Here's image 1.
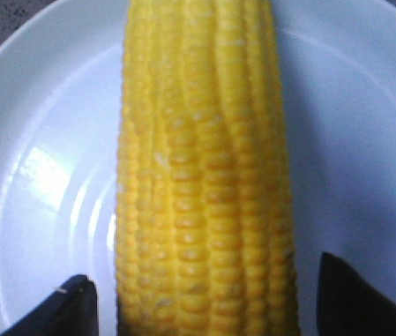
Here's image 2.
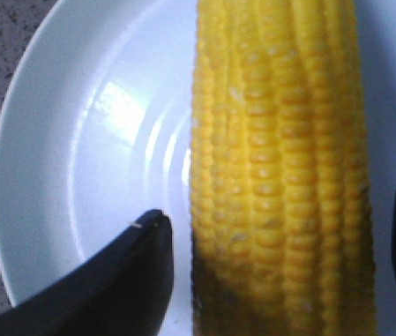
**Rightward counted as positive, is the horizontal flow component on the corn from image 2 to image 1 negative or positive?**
Negative.

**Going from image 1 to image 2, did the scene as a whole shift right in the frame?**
Yes.

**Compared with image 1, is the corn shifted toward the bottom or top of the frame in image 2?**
Top.

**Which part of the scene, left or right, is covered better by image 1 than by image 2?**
Right.

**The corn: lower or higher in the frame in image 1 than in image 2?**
Lower.

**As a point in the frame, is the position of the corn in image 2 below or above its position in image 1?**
Above.

